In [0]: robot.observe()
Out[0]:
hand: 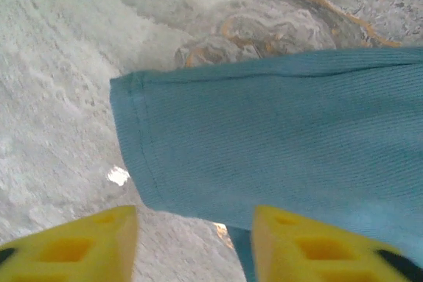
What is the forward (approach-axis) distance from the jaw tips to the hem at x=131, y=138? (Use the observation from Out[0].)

65 millimeters

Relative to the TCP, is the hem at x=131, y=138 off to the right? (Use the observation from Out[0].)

no

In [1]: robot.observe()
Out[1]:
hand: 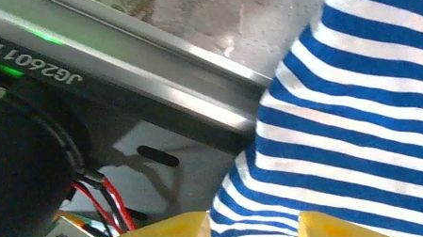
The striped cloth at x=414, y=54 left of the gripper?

no

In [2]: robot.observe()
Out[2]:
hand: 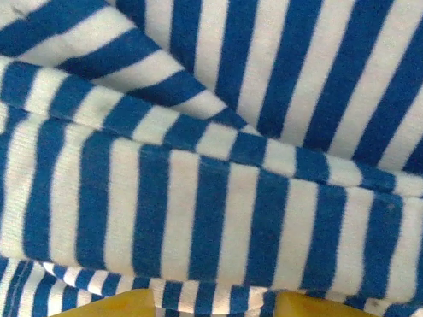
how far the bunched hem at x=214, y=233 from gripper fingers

37 millimeters

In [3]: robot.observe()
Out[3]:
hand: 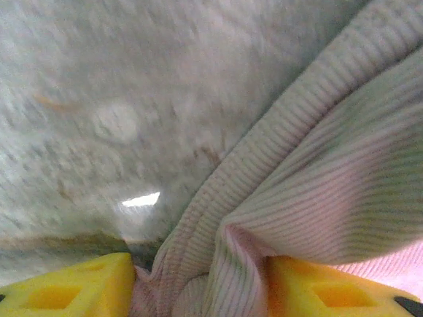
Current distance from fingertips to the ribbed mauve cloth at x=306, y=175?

48 millimeters

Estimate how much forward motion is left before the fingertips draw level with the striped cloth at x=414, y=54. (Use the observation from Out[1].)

34 millimeters

